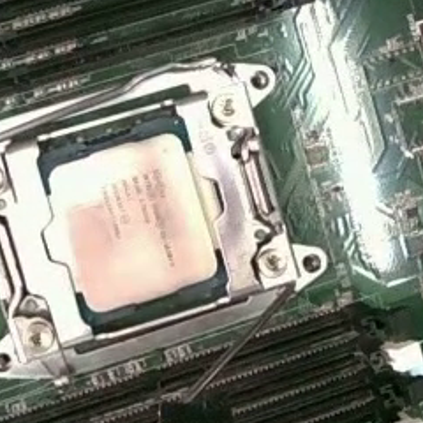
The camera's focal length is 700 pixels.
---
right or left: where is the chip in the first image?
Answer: left
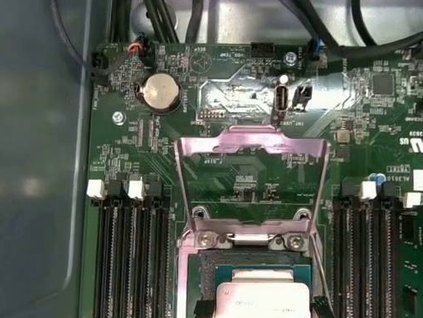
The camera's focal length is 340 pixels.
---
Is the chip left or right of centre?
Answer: right
